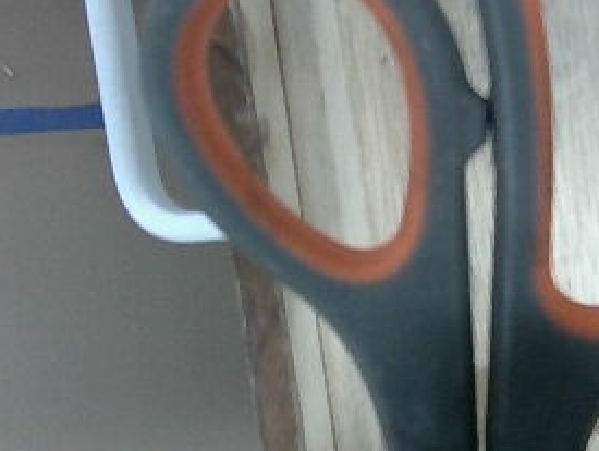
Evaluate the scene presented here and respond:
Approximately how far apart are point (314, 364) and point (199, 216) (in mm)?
57

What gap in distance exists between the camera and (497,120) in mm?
127

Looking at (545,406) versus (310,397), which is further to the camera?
(310,397)

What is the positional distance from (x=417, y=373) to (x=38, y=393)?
30.3 cm

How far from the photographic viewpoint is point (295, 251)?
130mm

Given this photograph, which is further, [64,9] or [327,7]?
[64,9]

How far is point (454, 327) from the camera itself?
13.1 cm

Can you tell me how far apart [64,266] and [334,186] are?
17.0 centimetres

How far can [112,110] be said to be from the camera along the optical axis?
263mm

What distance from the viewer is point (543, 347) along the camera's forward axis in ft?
0.43

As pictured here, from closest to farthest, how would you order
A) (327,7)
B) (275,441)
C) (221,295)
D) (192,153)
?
1. (192,153)
2. (275,441)
3. (327,7)
4. (221,295)

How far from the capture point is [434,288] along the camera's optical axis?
12.9cm

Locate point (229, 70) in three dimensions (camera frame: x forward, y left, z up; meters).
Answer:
(0.225, 0.015, 0.034)

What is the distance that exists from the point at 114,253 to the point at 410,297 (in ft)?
0.95

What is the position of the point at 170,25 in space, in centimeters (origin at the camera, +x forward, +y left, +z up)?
(12.5, 1.5, 2.4)

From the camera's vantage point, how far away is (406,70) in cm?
12.6

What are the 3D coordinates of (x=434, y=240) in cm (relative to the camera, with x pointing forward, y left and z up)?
(12.7, -1.7, -0.2)

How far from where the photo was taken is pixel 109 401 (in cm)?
40.5

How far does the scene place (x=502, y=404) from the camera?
0.436ft

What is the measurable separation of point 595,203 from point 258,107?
104 mm

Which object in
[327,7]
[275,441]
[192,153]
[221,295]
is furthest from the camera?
[221,295]

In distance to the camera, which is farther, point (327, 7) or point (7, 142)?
point (7, 142)

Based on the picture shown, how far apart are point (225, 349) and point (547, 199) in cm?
28.6
